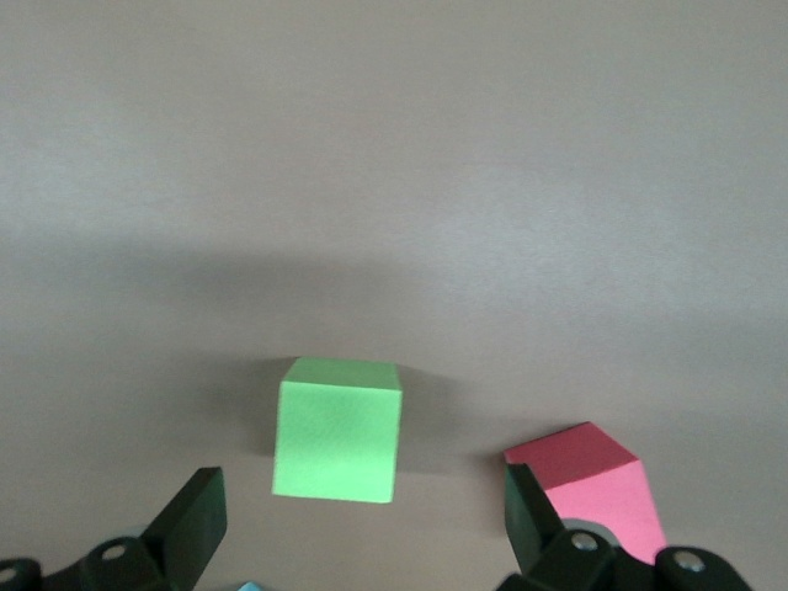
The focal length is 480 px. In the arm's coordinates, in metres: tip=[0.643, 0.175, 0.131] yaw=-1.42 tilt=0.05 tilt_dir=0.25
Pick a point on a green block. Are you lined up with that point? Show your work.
Green block: at (337, 425)
Going straight down, the gripper lands at: (374, 405)
Offset right in the picture ≈ -0.019 m
Offset up in the picture ≈ -0.009 m
Picture right, in the arm's axes = (cos(yaw), sin(yaw)) = (cos(-1.42), sin(-1.42)) = (0.150, -0.989)
Picture up, in the arm's axes = (-sin(yaw), cos(yaw)) = (0.989, 0.150)
Move = offset right * picture right + offset up * picture up = -0.019 * (0.150, -0.989) + (-0.009) * (0.989, 0.150) = (-0.012, 0.017) m
Goal = tip + move = (0.643, 0.175) + (-0.012, 0.017) = (0.631, 0.192) m
Distance to move = sqrt((-0.012)^2 + 0.017^2) = 0.021 m
Lined up (within 0.02 m)? 0.021 >= 0.02, so no
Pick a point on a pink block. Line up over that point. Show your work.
Pink block: at (592, 479)
Going straight down, the gripper lands at: (374, 405)
Offset right in the picture ≈ 0.113 m
Offset up in the picture ≈ -0.040 m
Picture right, in the arm's axes = (cos(yaw), sin(yaw)) = (cos(-1.42), sin(-1.42)) = (0.150, -0.989)
Picture up, in the arm's axes = (-sin(yaw), cos(yaw)) = (0.989, 0.150)
Move = offset right * picture right + offset up * picture up = 0.113 * (0.150, -0.989) + (-0.040) * (0.989, 0.150) = (-0.023, -0.118) m
Goal = tip + move = (0.643, 0.175) + (-0.023, -0.118) = (0.620, 0.057) m
Distance to move = sqrt((-0.023)^2 + (-0.118)^2) = 0.120 m
Lined up before moving (within 0.02 m)? 0.120 >= 0.02, so no
